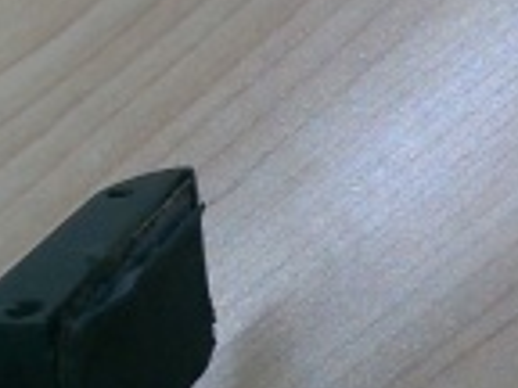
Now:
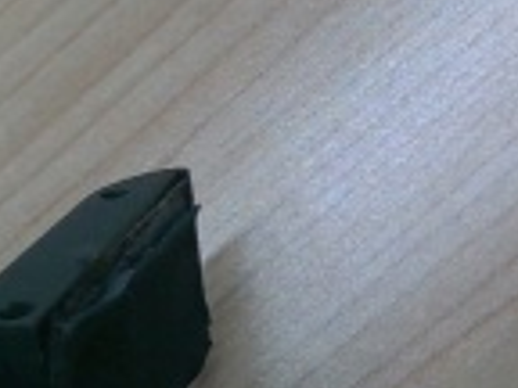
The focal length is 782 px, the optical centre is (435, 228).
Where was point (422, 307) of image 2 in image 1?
[452, 313]
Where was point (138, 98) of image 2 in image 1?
[212, 131]
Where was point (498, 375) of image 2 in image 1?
[515, 373]
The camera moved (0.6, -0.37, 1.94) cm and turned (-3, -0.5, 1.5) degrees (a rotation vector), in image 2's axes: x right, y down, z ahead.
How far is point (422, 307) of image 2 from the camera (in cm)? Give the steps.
Match in image 1: (452, 313)
Lens distortion: small
With the camera's turn undone = (452, 313) rotated by (3, 0.5, -1.5) degrees = (460, 271)
Parallax in x = 460 − 422 = 38 px
Pixels from centre = 460 − 435 = 25 px
Depth = (focal length × move right − pixels from centre × move ahead) ÷ parallax = (782 × 0.6 − 25 × 1.94) ÷ 38 = (469.2 − 48.5) ÷ 38 = 420.7 ÷ 38 = 11.1 cm
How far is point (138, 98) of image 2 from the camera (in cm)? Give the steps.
Match in image 1: (212, 131)
Lens distortion: small
With the camera's turn undone = (212, 131) rotated by (3, 0.5, -1.5) degrees = (215, 95)
Parallax in x = 215 − 138 = 77 px
Pixels from centre = 215 − 435 = -220 px
Depth = (focal length × move right − pixels from centre × move ahead) ÷ parallax = (782 × 0.6 − (-220) × 1.94) ÷ 77 = (469.2 − (-426.8)) ÷ 77 = 896 ÷ 77 = 11.6 cm
